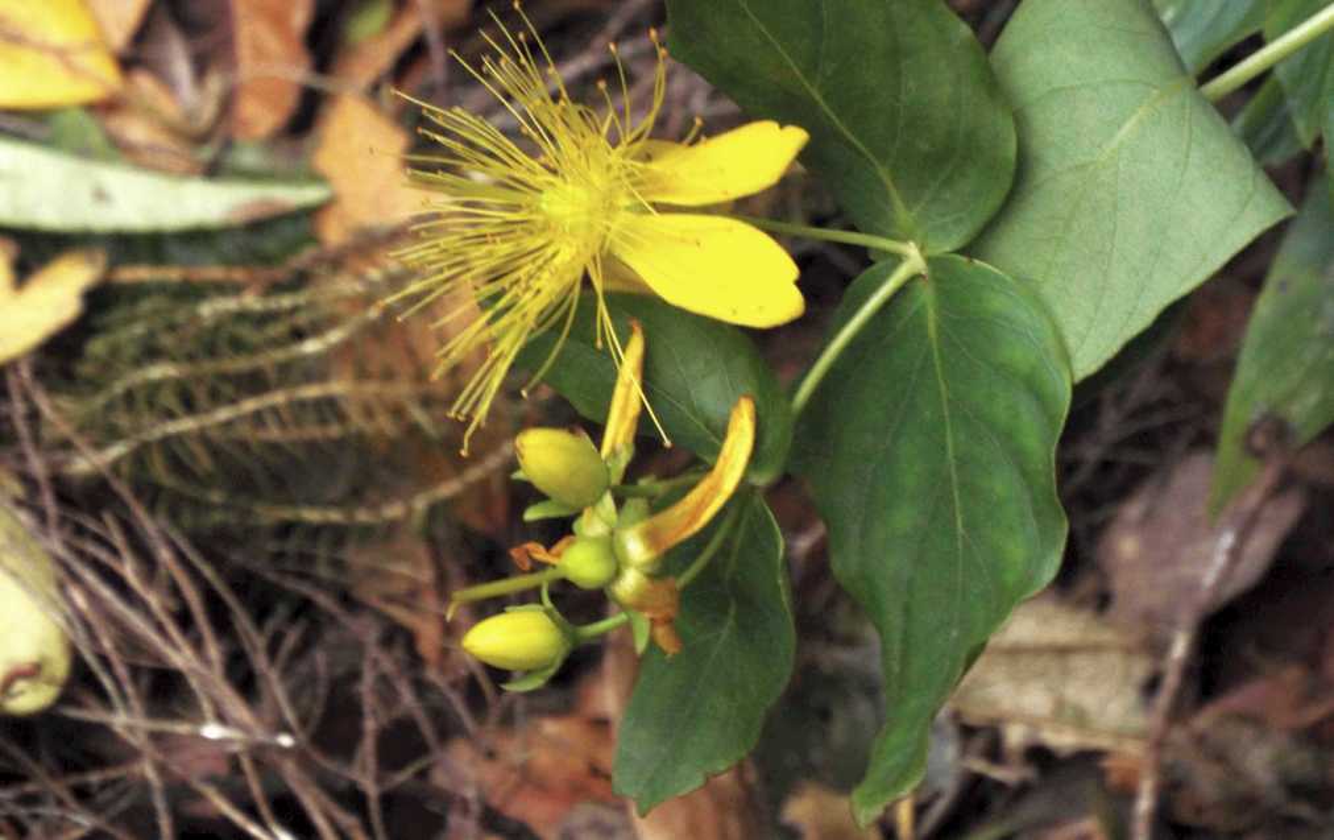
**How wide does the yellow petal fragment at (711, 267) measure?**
0.7 centimeters

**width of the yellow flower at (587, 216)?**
Just about 2.8 centimeters.

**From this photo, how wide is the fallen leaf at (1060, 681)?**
About 1.9 centimeters, judging by the image.

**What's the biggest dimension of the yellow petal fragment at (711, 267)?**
Somewhere around 1.5 centimeters.

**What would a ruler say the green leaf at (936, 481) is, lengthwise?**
Estimated 4.5 centimeters.

